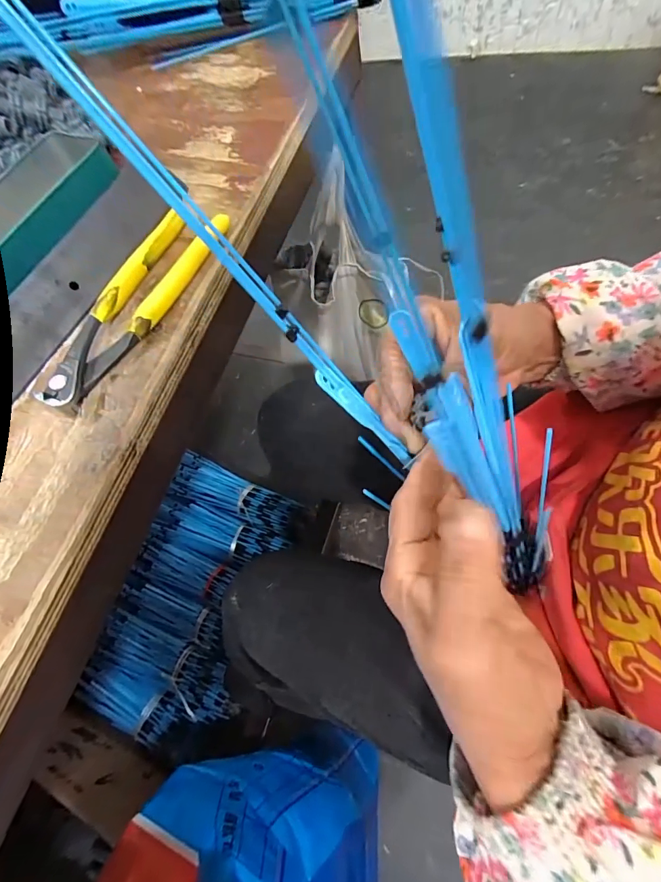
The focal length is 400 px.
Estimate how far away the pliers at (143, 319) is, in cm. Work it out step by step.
Opposite edges: (183, 226), (40, 402)
Physical size across the line of sight ≈ 14.6 cm
Size in pixels = √((183 − 40)² + (402 − 226)²) = 227 px
Depth = focal length × physical size ÷ size in pixels = 400 × 14.6 ÷ 227 = 25.7 cm
